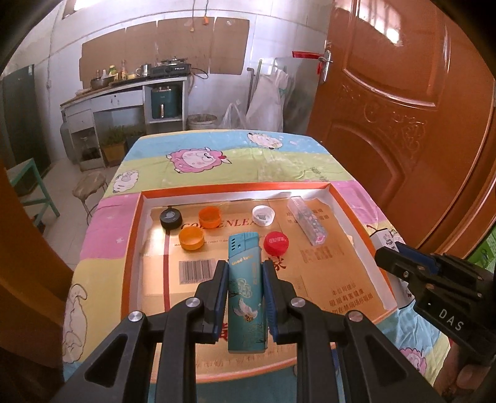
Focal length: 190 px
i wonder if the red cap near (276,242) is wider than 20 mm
yes

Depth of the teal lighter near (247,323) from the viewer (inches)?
3.8 in

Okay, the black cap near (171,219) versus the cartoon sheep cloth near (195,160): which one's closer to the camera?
the black cap

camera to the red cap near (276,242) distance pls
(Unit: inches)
8.6 in

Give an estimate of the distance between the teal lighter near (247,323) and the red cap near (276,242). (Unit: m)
0.131 m

